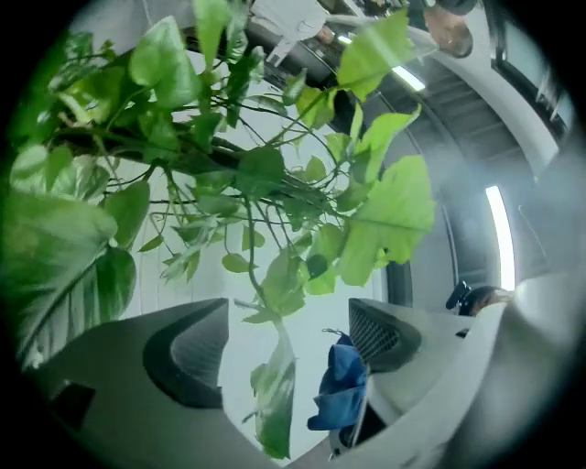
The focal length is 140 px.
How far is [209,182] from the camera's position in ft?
0.612

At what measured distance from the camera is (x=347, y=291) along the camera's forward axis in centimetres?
110.1

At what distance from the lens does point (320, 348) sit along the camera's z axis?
0.762 metres

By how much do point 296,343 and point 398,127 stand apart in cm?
96.8

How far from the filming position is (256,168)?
0.735 feet

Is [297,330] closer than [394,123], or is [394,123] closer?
[394,123]

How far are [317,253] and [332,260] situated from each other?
0.059m

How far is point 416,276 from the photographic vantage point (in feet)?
4.619

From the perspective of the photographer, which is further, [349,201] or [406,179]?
[349,201]

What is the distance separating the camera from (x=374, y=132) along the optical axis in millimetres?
222

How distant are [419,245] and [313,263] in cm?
193.3

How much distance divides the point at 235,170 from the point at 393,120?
296 millimetres

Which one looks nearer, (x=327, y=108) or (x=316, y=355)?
(x=327, y=108)

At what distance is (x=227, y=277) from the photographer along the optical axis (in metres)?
0.543

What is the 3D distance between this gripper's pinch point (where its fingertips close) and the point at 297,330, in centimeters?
76.9

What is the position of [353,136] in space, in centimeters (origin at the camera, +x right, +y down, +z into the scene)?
(15.0, -23.8, 28.0)

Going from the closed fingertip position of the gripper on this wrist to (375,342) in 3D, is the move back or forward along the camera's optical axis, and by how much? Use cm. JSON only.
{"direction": "back", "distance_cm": 5.6}

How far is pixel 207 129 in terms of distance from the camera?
0.545 ft

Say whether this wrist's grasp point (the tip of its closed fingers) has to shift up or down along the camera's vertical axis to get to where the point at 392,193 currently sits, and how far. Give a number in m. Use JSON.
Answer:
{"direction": "up", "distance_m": 0.110}

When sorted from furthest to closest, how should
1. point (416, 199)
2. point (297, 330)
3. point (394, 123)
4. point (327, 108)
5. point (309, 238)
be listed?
1. point (297, 330)
2. point (309, 238)
3. point (327, 108)
4. point (394, 123)
5. point (416, 199)

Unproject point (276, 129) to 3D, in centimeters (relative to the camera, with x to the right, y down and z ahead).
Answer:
(-13.6, -86.7, 99.0)

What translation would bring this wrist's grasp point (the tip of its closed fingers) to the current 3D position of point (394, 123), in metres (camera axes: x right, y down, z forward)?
(0.175, -0.252, 0.065)

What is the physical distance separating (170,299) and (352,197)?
681mm

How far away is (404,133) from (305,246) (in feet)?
8.586

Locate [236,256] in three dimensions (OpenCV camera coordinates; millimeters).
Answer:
(-143, 61, 337)

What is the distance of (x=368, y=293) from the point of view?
4.522ft

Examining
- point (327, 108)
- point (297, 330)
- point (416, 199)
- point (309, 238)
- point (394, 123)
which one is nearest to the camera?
point (416, 199)
